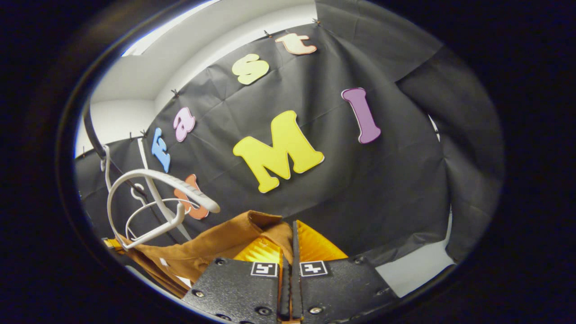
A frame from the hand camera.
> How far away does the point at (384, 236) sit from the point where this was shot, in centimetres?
Roughly 62.5 centimetres.
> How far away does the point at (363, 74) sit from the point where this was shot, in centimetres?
Roughly 51.7 centimetres.
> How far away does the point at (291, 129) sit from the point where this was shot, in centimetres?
Roughly 60.3 centimetres.
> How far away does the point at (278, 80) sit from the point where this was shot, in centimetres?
Roughly 59.9 centimetres.
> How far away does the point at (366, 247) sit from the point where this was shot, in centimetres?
Roughly 64.6 centimetres.
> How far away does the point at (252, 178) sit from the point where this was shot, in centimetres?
Roughly 65.7 centimetres.
